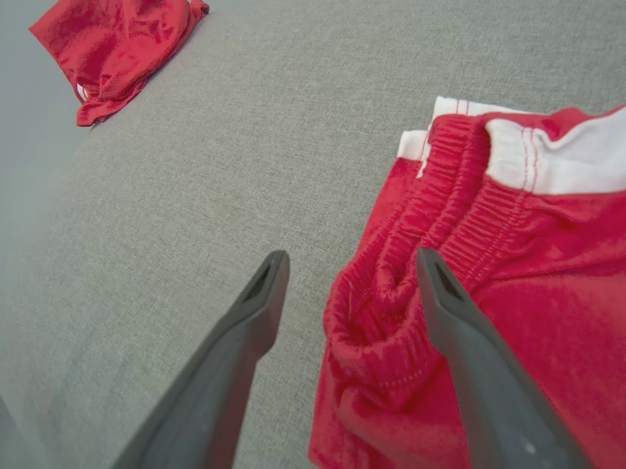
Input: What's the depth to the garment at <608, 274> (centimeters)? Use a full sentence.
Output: The distance between the lens and the garment at <608, 274> is 10.5 centimeters.
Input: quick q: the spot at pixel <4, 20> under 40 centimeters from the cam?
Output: No.
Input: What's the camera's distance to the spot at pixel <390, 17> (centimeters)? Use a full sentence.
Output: The spot at pixel <390, 17> appears at a camera distance of 23.6 centimeters.
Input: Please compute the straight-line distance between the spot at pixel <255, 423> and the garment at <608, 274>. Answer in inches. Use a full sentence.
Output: Measured point to point, the spot at pixel <255, 423> and the garment at <608, 274> are 6.4 inches apart.
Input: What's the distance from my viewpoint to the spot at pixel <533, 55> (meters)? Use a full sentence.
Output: The spot at pixel <533, 55> has a depth from the camera of 0.166 meters.
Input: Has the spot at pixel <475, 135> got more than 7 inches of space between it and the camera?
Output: No.
